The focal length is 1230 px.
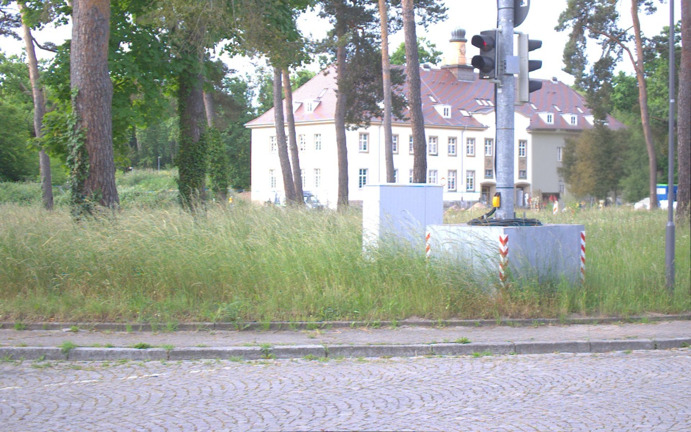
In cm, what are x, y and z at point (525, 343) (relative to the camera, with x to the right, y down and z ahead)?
(190, 137, 1286)

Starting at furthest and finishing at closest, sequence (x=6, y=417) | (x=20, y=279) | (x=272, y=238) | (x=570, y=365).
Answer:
1. (x=272, y=238)
2. (x=20, y=279)
3. (x=570, y=365)
4. (x=6, y=417)

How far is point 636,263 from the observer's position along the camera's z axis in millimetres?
15770

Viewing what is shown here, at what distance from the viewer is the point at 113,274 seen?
14315mm

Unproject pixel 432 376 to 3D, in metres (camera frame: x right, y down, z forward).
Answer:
(0.79, 1.44, 10.90)

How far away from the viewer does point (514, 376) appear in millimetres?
10838

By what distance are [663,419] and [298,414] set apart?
253 cm

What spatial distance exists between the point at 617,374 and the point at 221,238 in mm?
5422

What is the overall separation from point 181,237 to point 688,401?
23.2 feet

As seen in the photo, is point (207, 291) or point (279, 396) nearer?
point (279, 396)

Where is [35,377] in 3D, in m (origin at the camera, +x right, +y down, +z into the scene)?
(-2.78, 1.49, 11.13)

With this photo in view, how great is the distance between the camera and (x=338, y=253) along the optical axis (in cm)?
1483

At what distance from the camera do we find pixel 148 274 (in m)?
14.3

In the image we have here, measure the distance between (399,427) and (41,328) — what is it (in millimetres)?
6498

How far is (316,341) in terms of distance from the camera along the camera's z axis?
13173 mm

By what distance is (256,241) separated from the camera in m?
14.5

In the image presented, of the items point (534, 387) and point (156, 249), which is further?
point (156, 249)

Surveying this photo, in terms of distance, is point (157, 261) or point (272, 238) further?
point (272, 238)

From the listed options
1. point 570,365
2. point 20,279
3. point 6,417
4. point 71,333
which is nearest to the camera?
point 6,417

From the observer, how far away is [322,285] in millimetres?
14654

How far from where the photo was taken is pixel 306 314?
13.9m

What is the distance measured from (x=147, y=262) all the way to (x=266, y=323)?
5.52 feet

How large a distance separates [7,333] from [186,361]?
8.18ft
